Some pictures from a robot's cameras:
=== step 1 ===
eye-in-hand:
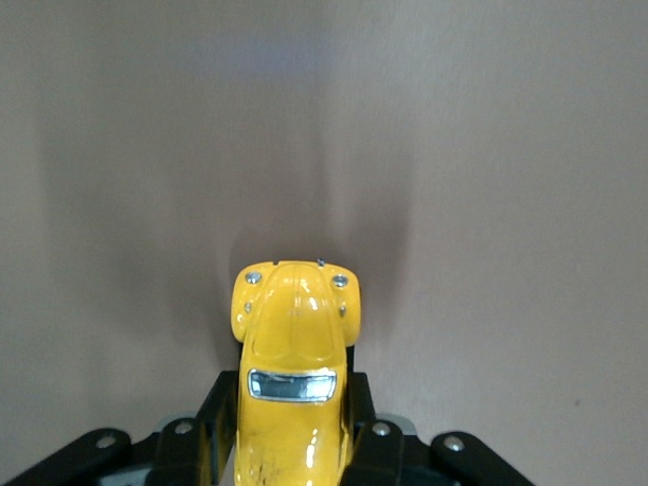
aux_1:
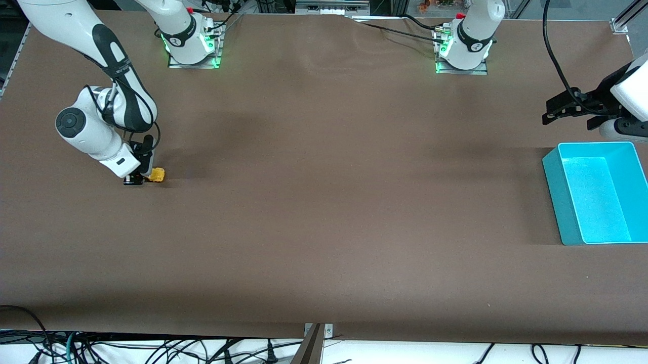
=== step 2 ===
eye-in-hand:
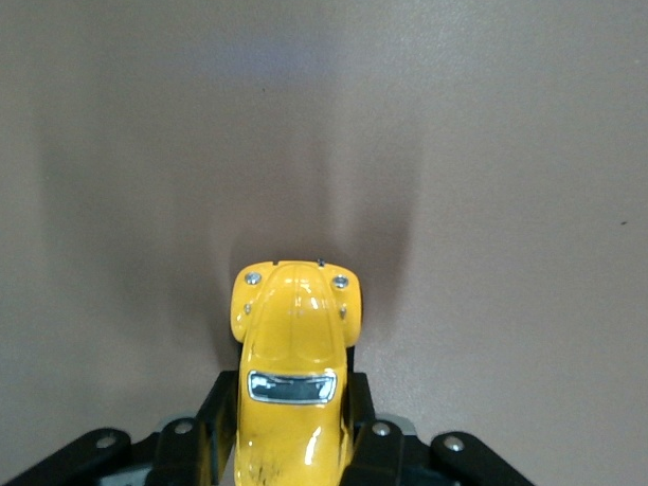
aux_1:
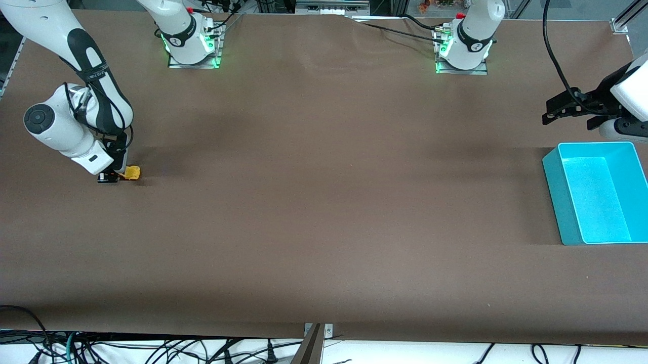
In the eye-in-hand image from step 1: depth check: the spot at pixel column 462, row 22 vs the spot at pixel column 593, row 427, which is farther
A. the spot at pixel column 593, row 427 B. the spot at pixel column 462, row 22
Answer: A. the spot at pixel column 593, row 427
